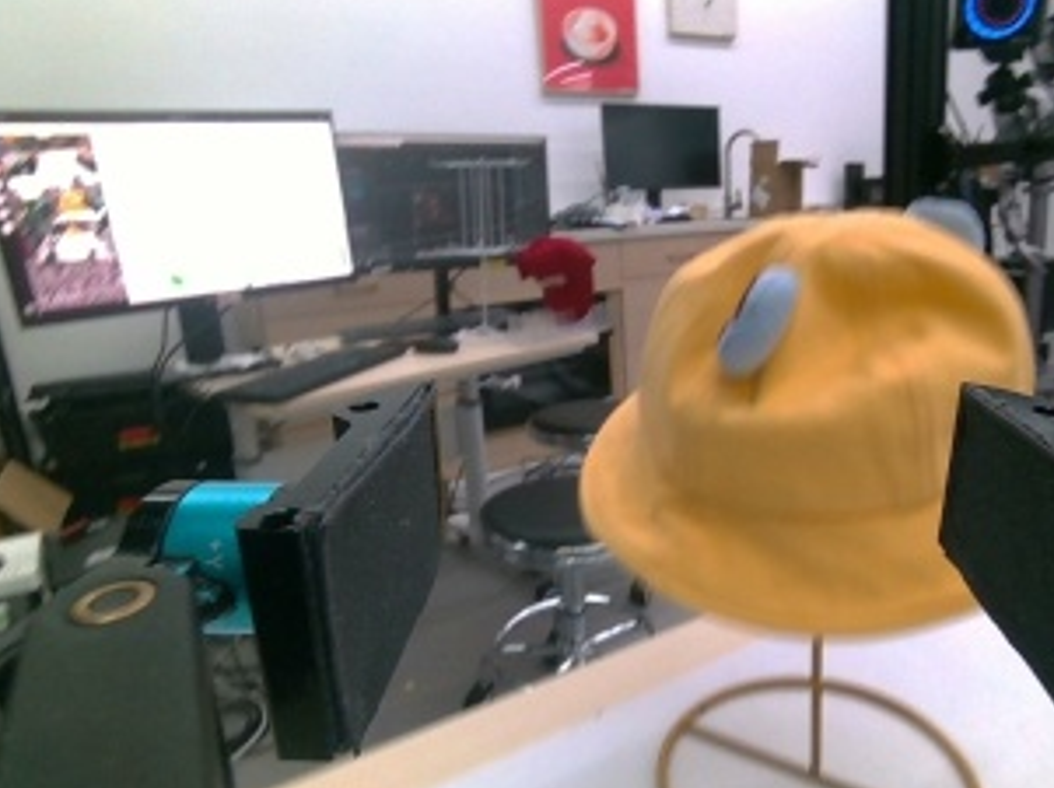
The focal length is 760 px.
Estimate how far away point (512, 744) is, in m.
0.436
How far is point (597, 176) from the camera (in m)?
3.423
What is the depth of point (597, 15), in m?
3.339
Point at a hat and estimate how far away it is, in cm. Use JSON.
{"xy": [761, 488], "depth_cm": 27.6}
